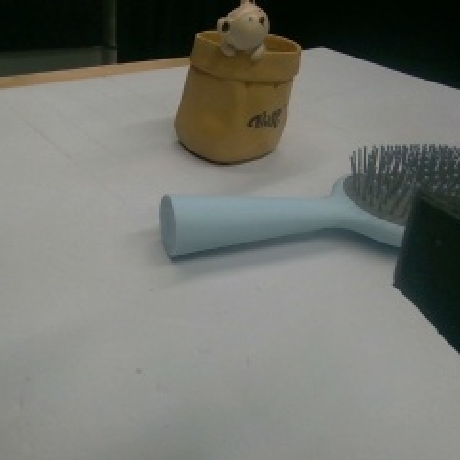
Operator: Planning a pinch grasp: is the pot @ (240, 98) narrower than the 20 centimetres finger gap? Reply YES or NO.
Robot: YES
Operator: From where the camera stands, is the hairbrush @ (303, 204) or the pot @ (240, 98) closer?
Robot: the hairbrush
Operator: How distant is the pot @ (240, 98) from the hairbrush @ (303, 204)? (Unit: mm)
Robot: 91 millimetres
